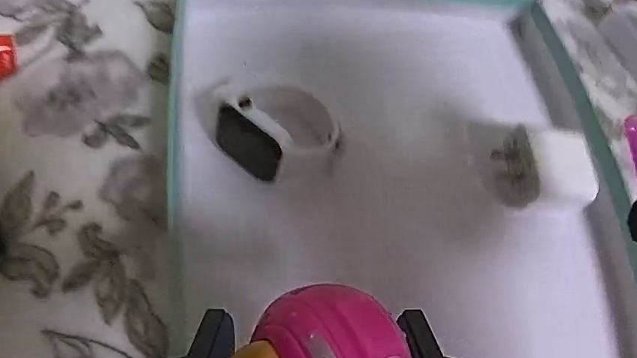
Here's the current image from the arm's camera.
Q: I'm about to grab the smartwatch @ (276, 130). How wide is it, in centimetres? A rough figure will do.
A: Just about 6 cm.
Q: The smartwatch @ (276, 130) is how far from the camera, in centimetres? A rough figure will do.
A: About 19 cm from the camera.
